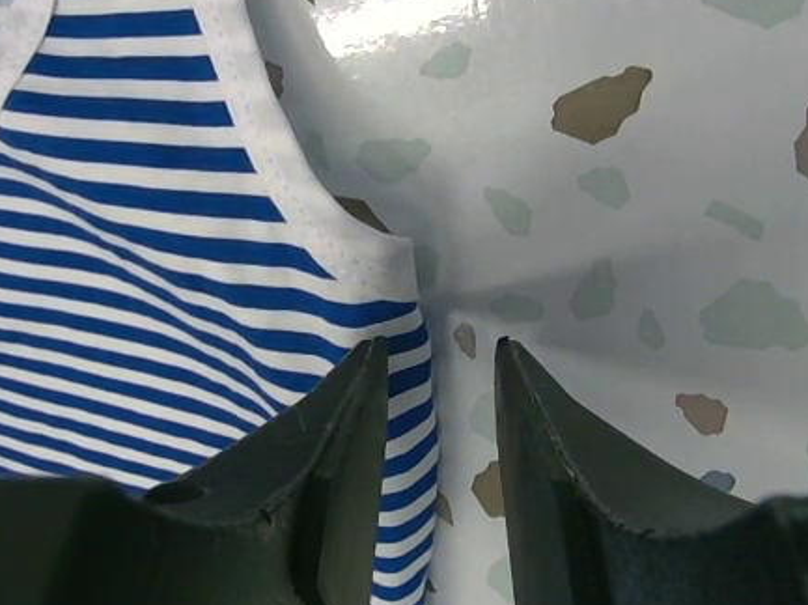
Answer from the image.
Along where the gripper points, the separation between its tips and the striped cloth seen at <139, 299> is 35 mm.
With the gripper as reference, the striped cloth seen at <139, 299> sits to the left.
